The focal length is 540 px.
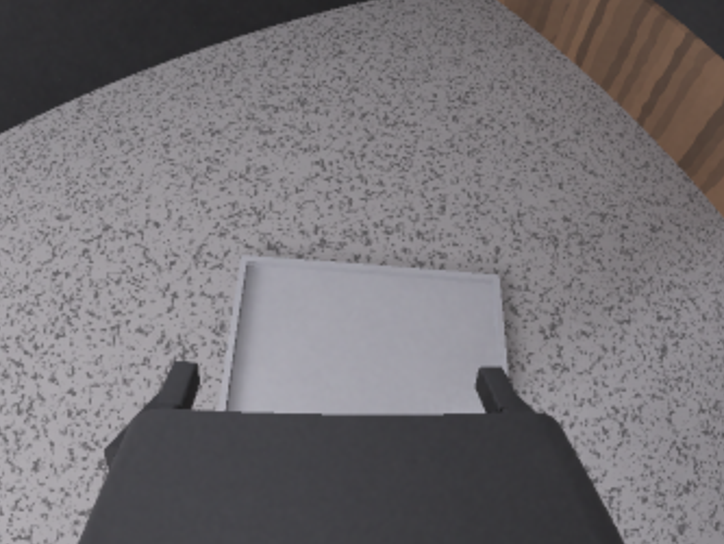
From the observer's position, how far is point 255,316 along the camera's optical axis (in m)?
0.49

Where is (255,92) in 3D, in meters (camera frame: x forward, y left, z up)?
(0.642, 0.130, 0.226)

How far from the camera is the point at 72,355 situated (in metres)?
0.45

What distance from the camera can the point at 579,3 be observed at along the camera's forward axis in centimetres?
68.2

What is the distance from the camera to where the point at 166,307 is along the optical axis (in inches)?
19.05

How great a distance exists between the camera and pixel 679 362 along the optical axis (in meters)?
0.51

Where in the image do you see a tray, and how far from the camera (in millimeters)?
(359,338), 485 millimeters

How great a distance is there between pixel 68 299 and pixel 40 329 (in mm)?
42

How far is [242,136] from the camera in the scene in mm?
601

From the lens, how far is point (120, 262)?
50.3cm

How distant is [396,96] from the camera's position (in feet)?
2.16

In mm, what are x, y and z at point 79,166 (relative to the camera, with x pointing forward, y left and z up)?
(561, 327, 127)
